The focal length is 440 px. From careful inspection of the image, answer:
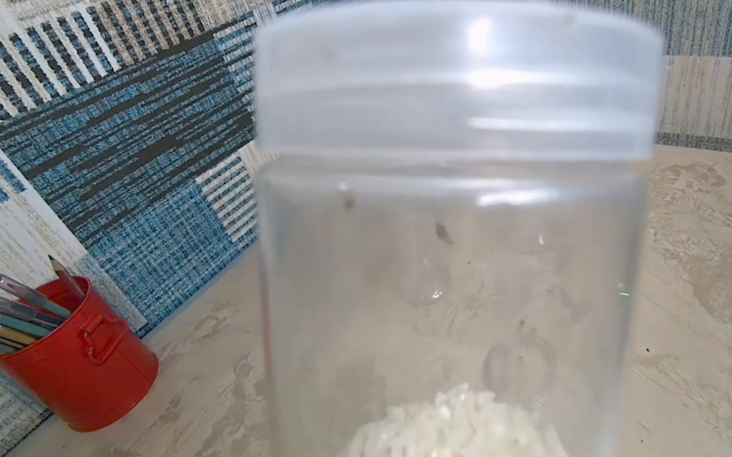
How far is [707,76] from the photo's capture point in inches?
20.04

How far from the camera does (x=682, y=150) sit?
492mm

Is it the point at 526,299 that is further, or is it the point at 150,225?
the point at 150,225

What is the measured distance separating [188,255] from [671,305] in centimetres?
58.3

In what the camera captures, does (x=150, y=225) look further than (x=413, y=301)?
Yes

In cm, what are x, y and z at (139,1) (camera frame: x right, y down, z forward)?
(-24.3, -23.6, 54.3)

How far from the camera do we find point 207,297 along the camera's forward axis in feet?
1.862

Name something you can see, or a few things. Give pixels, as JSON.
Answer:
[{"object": "clear jar", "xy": [448, 252]}]

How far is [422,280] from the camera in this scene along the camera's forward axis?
62 millimetres

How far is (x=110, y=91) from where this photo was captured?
1.790 feet

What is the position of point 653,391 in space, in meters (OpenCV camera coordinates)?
(0.230, 0.123, 0.318)

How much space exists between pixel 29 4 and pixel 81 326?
0.948 ft

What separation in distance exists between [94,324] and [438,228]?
1.604 feet

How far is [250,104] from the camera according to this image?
662 mm

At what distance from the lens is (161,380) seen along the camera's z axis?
1.614 ft

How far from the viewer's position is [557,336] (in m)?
0.073

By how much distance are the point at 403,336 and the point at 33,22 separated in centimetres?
56.4

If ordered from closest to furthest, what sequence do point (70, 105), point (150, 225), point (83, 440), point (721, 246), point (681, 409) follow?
point (681, 409)
point (721, 246)
point (83, 440)
point (70, 105)
point (150, 225)
